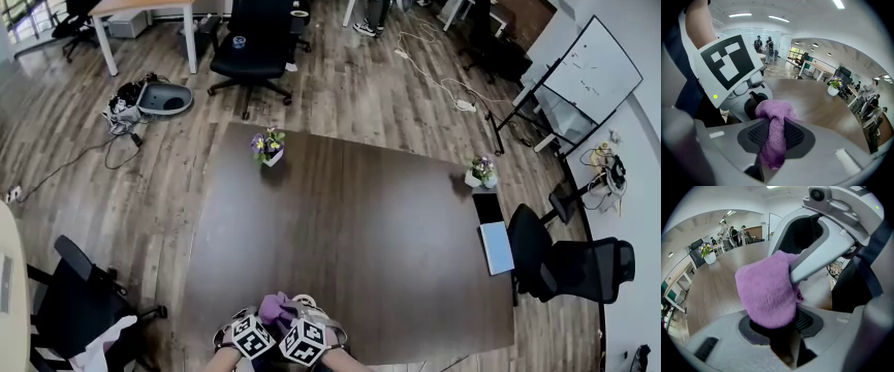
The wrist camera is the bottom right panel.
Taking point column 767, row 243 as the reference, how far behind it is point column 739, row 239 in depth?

250.8 cm

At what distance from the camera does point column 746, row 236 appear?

276.1 cm

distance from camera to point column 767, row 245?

50.4 cm

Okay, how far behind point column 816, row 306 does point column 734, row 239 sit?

302.6 cm

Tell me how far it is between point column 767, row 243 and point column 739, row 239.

463.7 cm

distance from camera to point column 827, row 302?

11.7 cm

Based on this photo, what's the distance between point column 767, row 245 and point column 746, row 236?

384.5 cm

